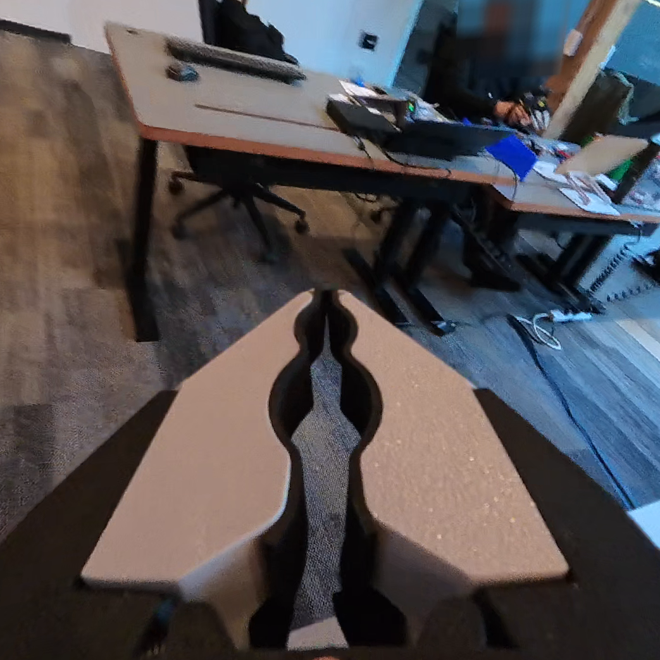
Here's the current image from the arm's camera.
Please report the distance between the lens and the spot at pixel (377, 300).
Roughly 2279 mm.
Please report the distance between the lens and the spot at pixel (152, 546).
Roughly 68 mm.
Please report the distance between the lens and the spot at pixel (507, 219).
Roughly 1934 mm.
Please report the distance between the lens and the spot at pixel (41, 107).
Roughly 2721 mm.
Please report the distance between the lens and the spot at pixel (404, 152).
Roughly 1533 mm.
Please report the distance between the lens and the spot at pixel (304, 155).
Roughly 1329 mm.
